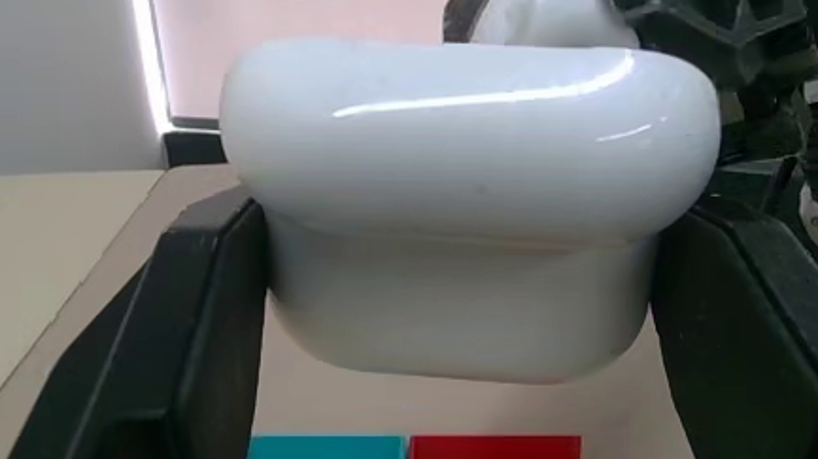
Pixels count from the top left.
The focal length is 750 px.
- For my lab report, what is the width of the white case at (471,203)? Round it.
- 5 centimetres
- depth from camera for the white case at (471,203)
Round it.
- 8 centimetres
